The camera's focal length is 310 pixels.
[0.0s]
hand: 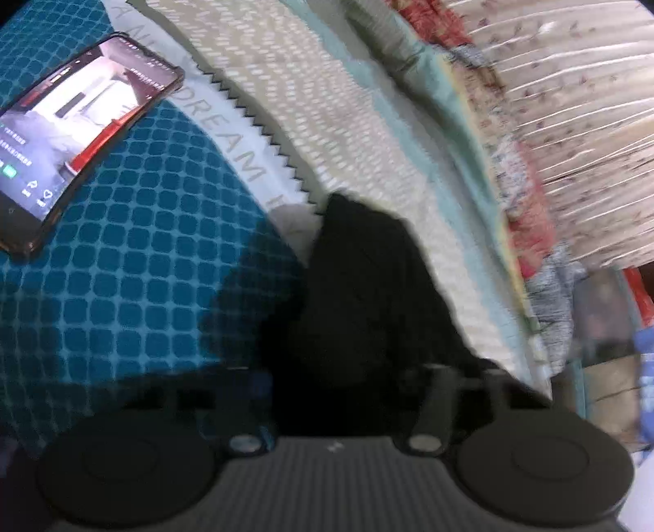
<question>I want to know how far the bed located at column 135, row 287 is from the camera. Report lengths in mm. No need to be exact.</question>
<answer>about 102 mm</answer>
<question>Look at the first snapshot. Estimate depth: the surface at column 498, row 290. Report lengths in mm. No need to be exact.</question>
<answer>about 591 mm</answer>
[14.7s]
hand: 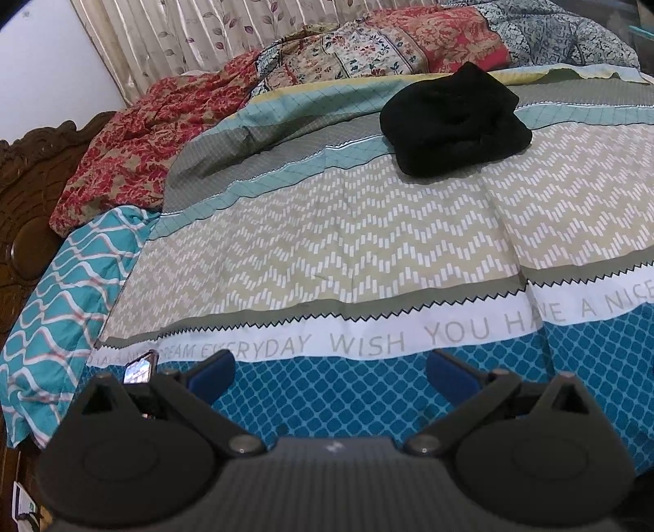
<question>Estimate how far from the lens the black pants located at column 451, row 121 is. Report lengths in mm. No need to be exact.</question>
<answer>about 346 mm</answer>
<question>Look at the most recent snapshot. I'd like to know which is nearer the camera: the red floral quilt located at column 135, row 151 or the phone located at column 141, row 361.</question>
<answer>the phone</answer>
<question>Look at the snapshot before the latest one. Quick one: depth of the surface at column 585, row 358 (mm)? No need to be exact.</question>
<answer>about 920 mm</answer>
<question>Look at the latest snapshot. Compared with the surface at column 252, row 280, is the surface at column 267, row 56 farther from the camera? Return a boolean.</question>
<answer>true</answer>
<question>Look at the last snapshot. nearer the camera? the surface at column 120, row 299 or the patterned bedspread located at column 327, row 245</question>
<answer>the patterned bedspread located at column 327, row 245</answer>
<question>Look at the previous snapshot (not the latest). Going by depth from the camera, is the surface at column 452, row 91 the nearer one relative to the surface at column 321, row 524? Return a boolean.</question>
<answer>false</answer>
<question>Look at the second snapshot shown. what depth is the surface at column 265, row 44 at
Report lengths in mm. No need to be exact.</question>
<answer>about 952 mm</answer>
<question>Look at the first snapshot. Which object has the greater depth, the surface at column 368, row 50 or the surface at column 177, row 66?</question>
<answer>the surface at column 368, row 50</answer>
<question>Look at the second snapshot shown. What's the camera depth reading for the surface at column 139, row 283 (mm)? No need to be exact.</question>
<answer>about 502 mm</answer>
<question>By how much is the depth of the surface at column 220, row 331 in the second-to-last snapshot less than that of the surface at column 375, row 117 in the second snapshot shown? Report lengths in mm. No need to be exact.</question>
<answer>417 mm</answer>
